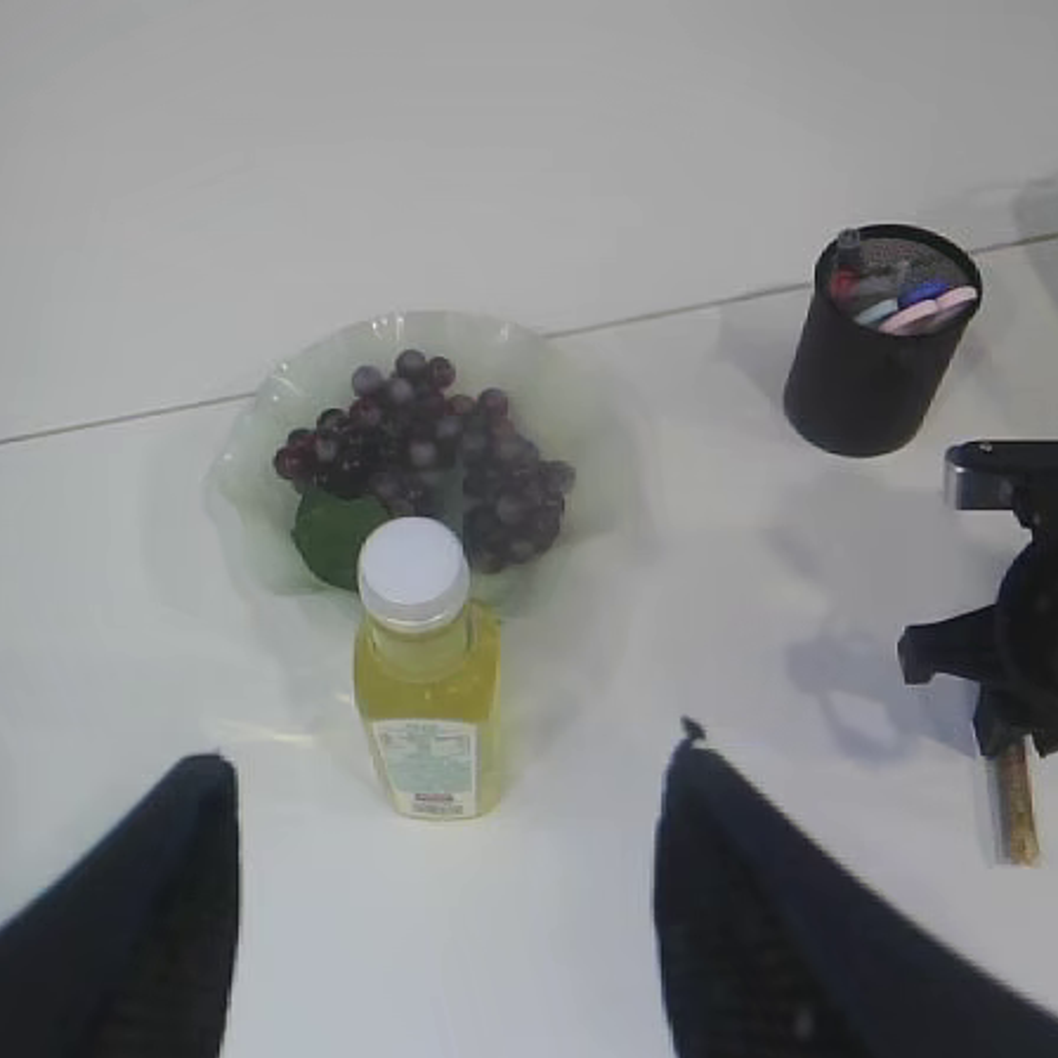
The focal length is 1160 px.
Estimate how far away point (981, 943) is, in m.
0.53
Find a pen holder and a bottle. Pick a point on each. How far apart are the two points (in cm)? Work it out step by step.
Pen holder: at (882, 343), depth ≈ 59.0 cm
Bottle: at (426, 688), depth ≈ 45.9 cm
Offset across the image ≈ 27.8 cm
Depth offset = 59.0 − 45.9 = 13.1 cm
Total distance = √(offset across the image² + depth offset²) = √(27.8² + 13.1²) = 30.7 cm
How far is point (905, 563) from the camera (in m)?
0.63
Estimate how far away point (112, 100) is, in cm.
90.0
